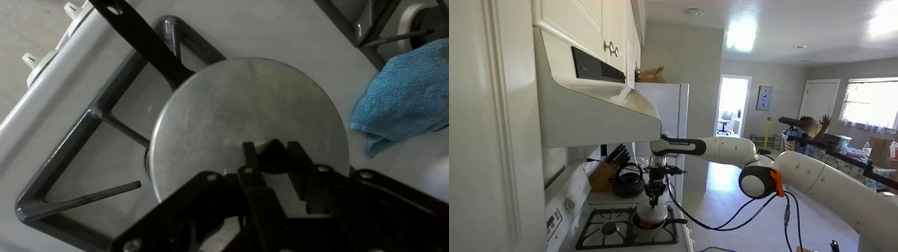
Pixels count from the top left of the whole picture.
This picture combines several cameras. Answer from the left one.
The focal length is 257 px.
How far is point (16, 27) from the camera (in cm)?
98.1
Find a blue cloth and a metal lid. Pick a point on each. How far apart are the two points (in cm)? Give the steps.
Blue cloth: pixel (404, 94), depth ≈ 35.3 cm
Metal lid: pixel (245, 104), depth ≈ 18.1 cm
Offset in the image plane ≈ 23.2 cm
Depth offset = 35.3 - 18.1 = 17.2 cm
Distance = √(offset in the image plane² + depth offset²) = √(23.2² + 17.2²) = 28.9 cm
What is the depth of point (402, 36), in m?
0.358
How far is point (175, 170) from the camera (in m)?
0.166
